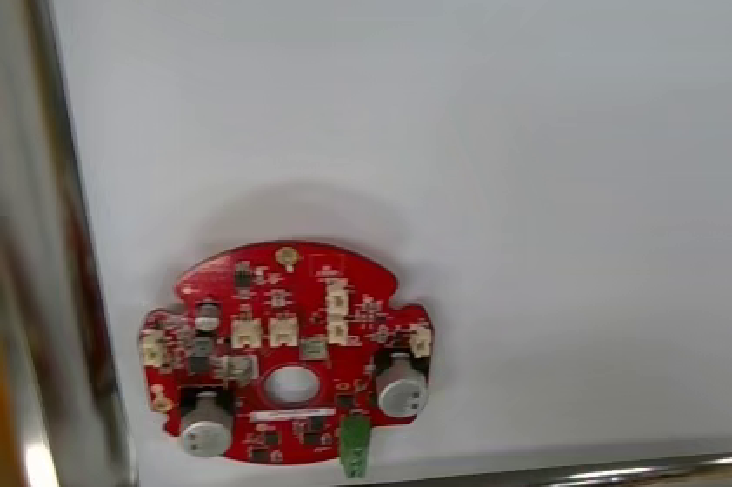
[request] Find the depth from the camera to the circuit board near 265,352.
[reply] Along the camera's viewing axis, the circuit board near 265,352 is 8.4 inches out.
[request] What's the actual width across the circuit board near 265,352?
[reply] Width-wise, the circuit board near 265,352 comes in at 3.5 inches.
